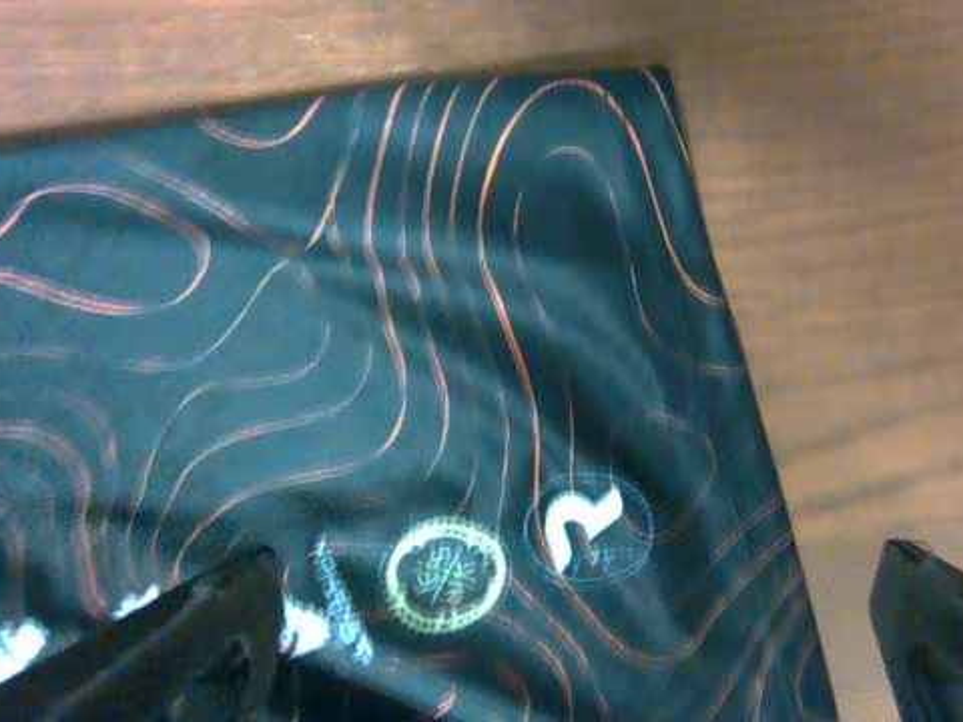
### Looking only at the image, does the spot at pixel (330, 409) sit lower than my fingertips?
No.

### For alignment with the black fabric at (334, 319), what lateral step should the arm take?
Left 7.6 cm.

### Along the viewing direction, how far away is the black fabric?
20.7 cm.

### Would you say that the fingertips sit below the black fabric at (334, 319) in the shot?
Yes.

